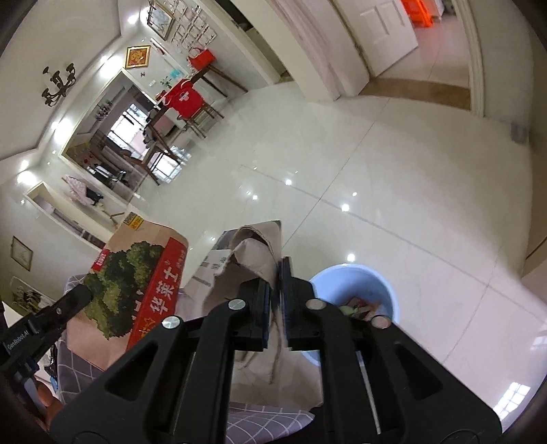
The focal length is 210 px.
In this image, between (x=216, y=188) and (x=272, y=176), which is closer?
(x=272, y=176)

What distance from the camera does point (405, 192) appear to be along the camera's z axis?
0.695 metres

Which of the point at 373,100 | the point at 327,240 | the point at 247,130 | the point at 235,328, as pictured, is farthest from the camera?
the point at 247,130

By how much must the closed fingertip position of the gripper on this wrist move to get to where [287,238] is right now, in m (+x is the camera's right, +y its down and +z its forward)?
(0.056, 0.081, 0.789)

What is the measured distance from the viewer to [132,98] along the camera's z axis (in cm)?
342.1

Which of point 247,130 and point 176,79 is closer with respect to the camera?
point 247,130

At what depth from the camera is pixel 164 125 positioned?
12.186ft

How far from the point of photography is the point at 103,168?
11.784ft

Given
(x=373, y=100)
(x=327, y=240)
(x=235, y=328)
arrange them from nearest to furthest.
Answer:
1. (x=235, y=328)
2. (x=327, y=240)
3. (x=373, y=100)

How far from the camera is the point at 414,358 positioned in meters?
0.046

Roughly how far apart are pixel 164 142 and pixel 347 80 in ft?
7.881

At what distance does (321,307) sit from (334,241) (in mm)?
735

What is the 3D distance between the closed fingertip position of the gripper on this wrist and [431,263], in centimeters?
64.0

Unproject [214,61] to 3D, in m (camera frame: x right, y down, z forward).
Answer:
(-0.859, -2.139, 2.367)

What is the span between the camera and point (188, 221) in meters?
1.545

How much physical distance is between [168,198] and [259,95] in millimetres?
1613

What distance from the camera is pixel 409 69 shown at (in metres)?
1.038

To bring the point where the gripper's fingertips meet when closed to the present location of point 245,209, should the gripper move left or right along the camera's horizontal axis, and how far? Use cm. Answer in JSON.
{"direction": "left", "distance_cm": 16.9}

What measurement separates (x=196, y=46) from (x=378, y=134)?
9.534ft

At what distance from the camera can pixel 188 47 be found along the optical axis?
2.327 metres

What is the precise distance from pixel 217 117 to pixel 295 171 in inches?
87.77

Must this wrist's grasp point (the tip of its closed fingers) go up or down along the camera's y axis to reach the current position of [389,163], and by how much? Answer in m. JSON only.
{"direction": "up", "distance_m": 0.244}

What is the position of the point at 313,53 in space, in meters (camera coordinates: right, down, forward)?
(0.232, -0.942, 0.981)

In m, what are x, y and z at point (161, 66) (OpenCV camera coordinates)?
(-2.303, -2.945, 3.061)

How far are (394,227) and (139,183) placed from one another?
4747 millimetres

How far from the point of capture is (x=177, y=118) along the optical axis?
8.070 ft

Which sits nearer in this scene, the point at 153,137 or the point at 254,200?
the point at 254,200
